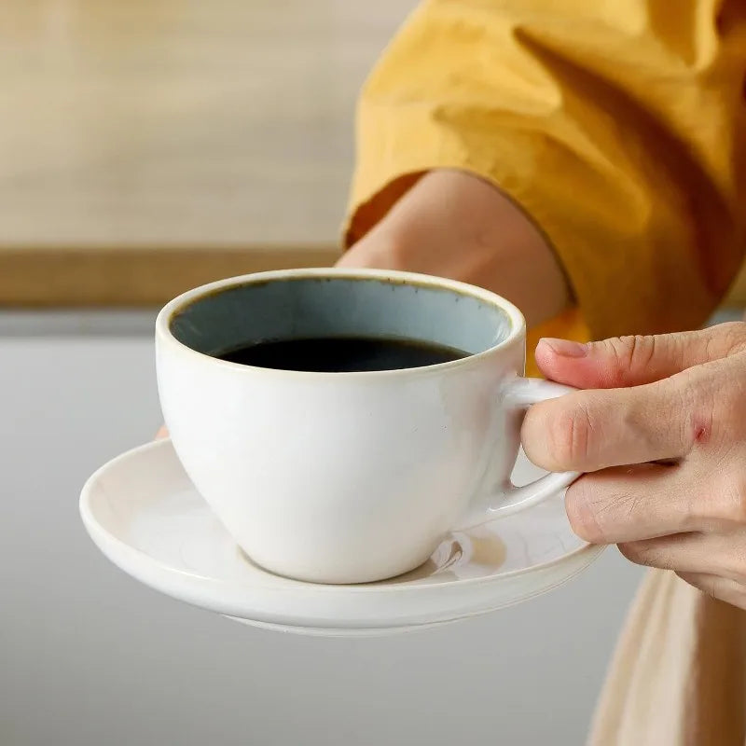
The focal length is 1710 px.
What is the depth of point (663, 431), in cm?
47.6
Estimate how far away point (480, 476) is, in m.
0.492
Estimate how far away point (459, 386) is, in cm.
46.6
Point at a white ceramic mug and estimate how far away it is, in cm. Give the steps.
Pixel: (350, 425)
Edge pixels: (159, 392), (573, 474)
Apparent span = sqrt((573 - 159)^2 + (474 - 392)^2) = 422 px
Actual span ≈ 11.8 cm
Distance from the camera = focal length * actual span / apparent span = 1710 * 11.8 / 422 = 47.8 cm
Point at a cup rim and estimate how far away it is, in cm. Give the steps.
Pixel: (349, 275)
Edge pixels: (156, 317), (525, 320)
Apparent span = sqrt((525 - 156)^2 + (320 - 317)^2) = 369 px
Actual span ≈ 10.9 cm
Distance from the camera = focal length * actual span / apparent span = 1710 * 10.9 / 369 = 50.5 cm
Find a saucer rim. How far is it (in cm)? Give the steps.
Pixel: (291, 583)
Edge pixels: (78, 508), (589, 560)
Apparent span = sqrt((589 - 78)^2 + (560 - 508)^2) = 514 px
Actual span ≈ 14.8 cm
Distance from the camera = focal length * actual span / apparent span = 1710 * 14.8 / 514 = 49.2 cm
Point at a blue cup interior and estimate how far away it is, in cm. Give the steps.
Pixel: (337, 312)
Edge pixels: (172, 315), (507, 315)
Apparent span = 507 - 172 = 335 px
Actual span ≈ 10.1 cm
Distance from the camera = focal length * actual span / apparent span = 1710 * 10.1 / 335 = 51.6 cm
